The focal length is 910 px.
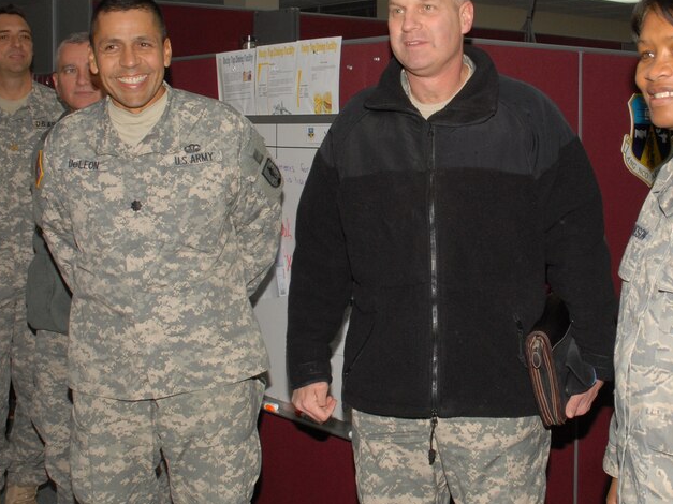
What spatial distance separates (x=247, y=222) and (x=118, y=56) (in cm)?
53

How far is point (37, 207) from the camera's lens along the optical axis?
2607 millimetres

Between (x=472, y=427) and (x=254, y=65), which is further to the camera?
(x=254, y=65)

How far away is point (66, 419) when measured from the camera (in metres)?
2.99

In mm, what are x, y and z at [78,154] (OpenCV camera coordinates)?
(-643, -244, 2313)

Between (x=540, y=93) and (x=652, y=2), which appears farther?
(x=540, y=93)

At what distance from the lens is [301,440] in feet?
9.54

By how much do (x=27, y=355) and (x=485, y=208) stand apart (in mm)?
2053

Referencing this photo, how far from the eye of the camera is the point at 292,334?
2.11 m

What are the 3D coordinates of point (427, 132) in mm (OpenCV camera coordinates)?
(192, -253, 1907)

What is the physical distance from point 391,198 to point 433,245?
0.44 feet

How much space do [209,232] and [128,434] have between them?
54cm

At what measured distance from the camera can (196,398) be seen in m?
2.27

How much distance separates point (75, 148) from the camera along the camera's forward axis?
232 cm

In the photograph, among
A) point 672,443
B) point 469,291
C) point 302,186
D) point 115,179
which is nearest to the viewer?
point 672,443

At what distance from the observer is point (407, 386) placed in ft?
6.28

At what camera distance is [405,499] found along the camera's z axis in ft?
6.44

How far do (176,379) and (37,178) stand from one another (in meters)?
0.82

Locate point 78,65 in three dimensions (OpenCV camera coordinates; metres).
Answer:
(-0.84, -0.61, 2.99)

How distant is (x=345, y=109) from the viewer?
2.07 meters

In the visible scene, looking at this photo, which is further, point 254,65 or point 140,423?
point 254,65

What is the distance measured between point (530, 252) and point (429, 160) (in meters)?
0.29

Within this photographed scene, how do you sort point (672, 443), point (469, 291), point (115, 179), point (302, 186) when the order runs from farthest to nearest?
1. point (302, 186)
2. point (115, 179)
3. point (469, 291)
4. point (672, 443)
